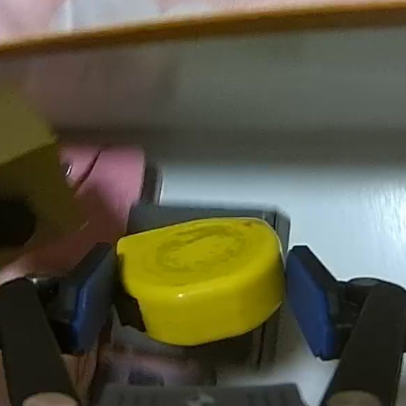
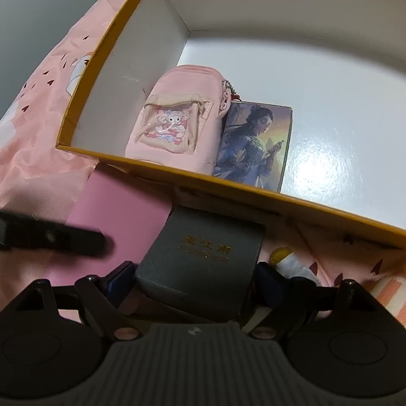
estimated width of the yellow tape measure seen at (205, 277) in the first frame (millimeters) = 39
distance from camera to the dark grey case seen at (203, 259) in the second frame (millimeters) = 124
